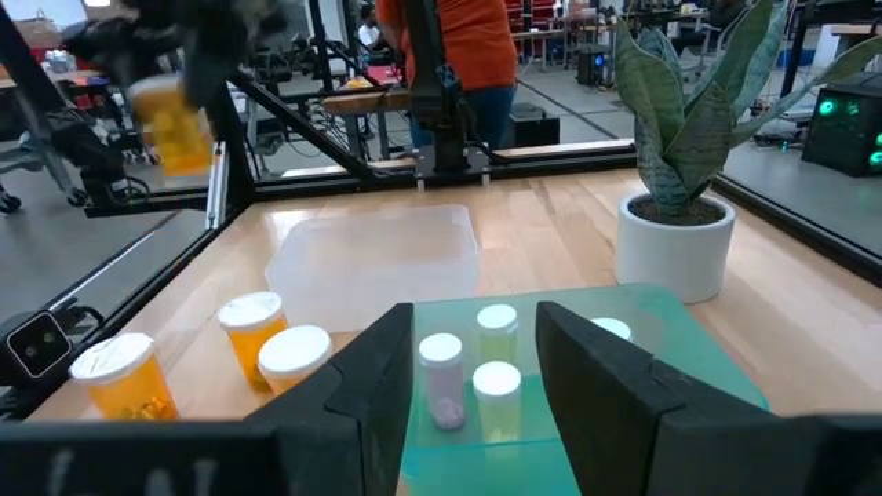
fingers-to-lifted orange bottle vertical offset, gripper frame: up: 0.03 meters
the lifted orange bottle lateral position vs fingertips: left: 0.20 meters
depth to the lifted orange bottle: 0.31 meters
